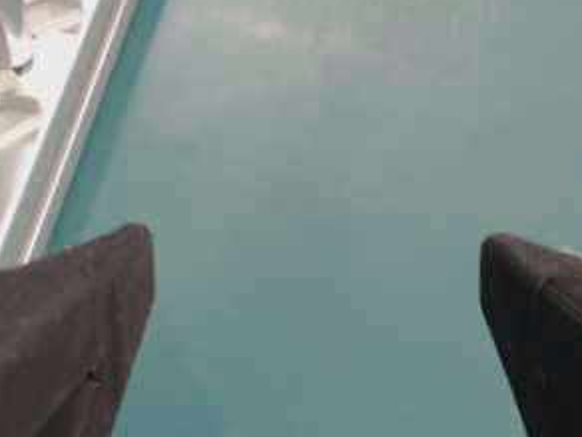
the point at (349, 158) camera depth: 31.0 centimeters
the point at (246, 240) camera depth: 29.6 centimeters
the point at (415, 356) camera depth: 28.0 centimeters
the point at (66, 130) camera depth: 29.8 centimeters
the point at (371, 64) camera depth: 32.7 centimeters
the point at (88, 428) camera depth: 13.7 centimeters
